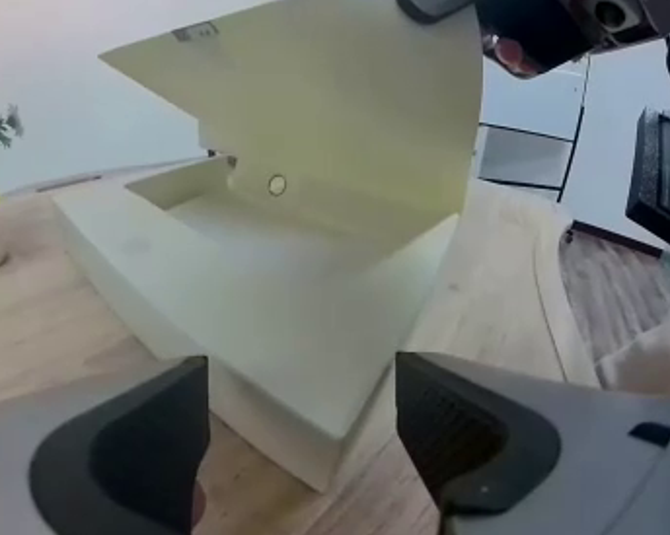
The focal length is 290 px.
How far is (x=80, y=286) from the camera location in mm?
196

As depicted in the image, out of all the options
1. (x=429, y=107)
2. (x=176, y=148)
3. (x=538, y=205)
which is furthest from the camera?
(x=176, y=148)

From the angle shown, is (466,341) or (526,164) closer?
(466,341)

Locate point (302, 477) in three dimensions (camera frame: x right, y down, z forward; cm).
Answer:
(-1.2, 9.3, 11.8)

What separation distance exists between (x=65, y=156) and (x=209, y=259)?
84.3 cm

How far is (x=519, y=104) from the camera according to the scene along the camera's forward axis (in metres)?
1.76

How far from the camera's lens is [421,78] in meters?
0.13

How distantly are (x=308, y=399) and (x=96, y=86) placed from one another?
3.058ft

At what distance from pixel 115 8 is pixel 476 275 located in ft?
3.36

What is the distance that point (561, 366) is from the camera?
0.617 ft

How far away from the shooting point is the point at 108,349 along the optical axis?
15.8 centimetres

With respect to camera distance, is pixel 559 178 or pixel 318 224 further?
pixel 559 178

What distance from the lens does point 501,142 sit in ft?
7.30

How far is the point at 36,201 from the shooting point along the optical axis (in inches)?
12.16

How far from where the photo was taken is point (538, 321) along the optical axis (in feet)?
0.75

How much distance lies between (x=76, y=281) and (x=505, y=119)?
2448mm

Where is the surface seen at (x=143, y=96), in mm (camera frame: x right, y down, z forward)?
(-573, -496, 669)

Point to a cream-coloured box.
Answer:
(258, 281)
